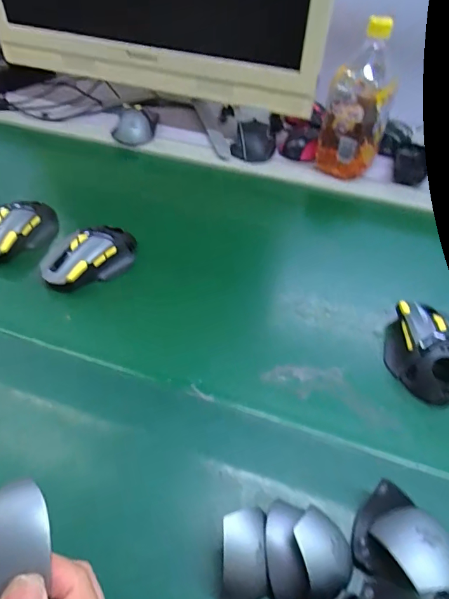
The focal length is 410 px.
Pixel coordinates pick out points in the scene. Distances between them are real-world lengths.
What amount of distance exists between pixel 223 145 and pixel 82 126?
0.900ft

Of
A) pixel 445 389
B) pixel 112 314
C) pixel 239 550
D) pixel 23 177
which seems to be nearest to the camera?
pixel 239 550

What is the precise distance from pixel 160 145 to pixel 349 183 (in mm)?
321

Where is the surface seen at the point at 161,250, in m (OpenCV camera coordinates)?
(-0.114, -0.088, 0.742)

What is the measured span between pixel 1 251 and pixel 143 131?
0.343m

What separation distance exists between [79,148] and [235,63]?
301 mm

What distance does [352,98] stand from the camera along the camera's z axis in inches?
22.13

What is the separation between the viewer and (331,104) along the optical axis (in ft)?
1.931

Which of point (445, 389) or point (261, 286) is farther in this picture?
point (261, 286)

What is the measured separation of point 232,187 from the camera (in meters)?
0.678

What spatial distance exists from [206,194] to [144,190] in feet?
0.350

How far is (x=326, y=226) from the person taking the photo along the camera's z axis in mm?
677

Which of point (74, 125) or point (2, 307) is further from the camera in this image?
point (74, 125)

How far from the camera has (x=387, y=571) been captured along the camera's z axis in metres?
0.280

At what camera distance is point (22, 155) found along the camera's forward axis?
2.262ft

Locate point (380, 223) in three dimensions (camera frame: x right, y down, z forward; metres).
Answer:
(0.245, -0.119, 0.642)

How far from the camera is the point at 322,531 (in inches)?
10.75

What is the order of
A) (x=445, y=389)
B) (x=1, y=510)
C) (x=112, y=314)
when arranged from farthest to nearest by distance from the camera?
(x=112, y=314) → (x=445, y=389) → (x=1, y=510)

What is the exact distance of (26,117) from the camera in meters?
0.755

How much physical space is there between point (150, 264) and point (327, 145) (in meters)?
0.363

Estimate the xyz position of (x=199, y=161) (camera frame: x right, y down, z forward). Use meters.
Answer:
(-0.041, -0.228, 0.679)

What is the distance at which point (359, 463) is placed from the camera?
0.337 metres

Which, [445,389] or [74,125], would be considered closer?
[445,389]
